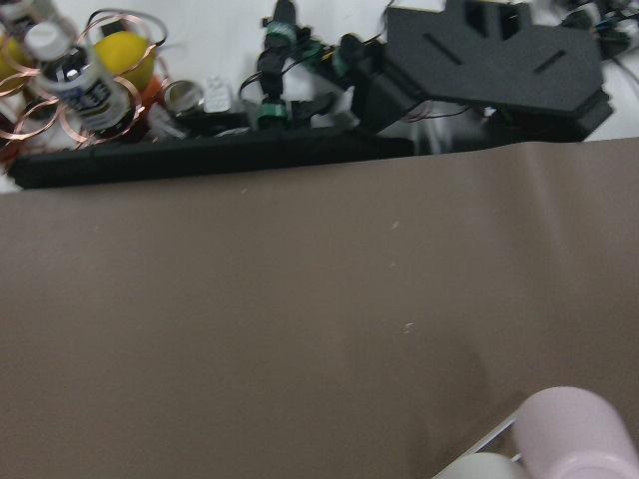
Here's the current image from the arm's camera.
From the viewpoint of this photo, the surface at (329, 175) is 474 millimetres away.
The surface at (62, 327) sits 434 millimetres from the camera.
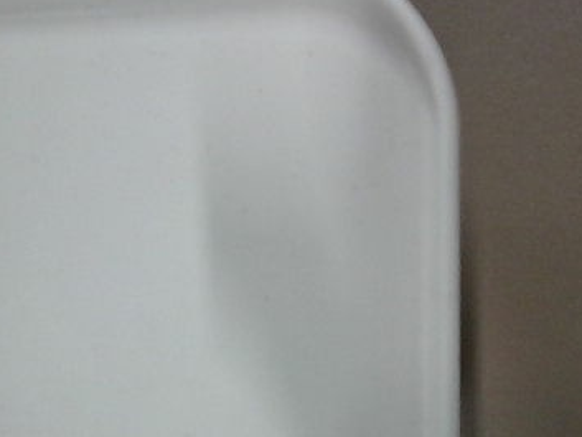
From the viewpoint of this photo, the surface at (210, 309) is 210 millimetres away.
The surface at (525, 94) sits 216 millimetres from the camera.
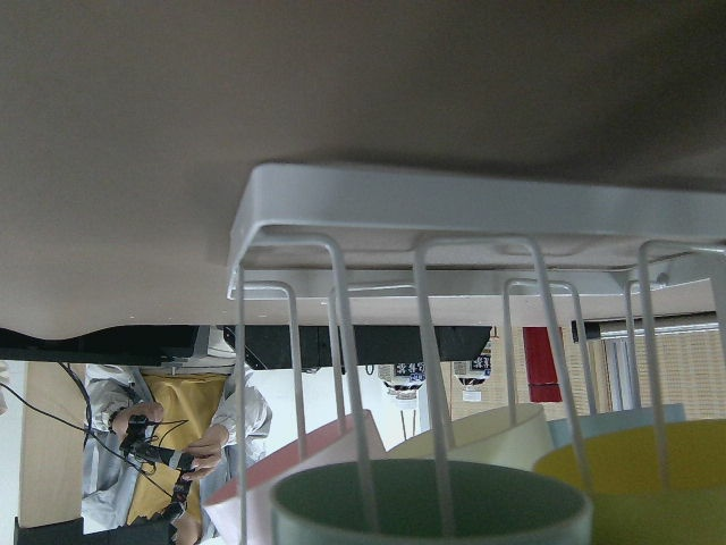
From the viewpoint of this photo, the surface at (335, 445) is 193 millimetres away.
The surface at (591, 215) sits 146 millimetres from the camera.
